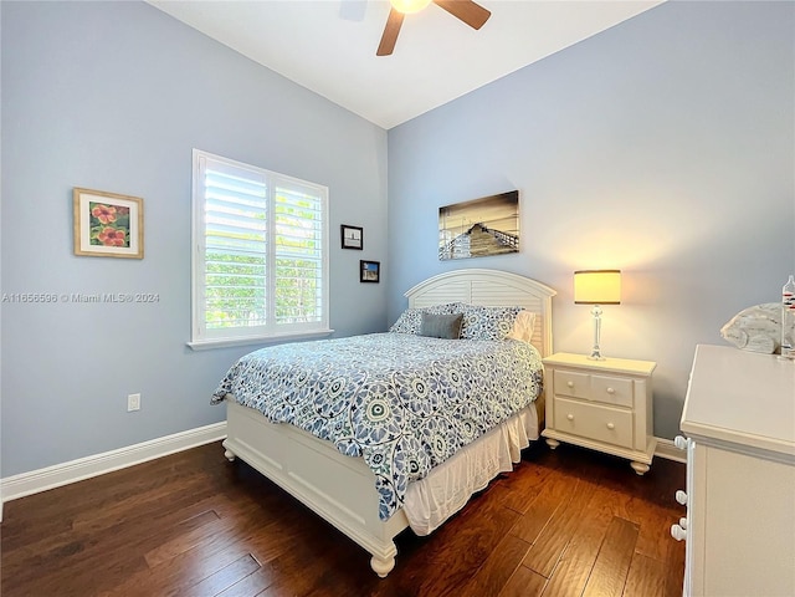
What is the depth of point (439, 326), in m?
2.898
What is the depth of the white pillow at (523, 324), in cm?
283.8
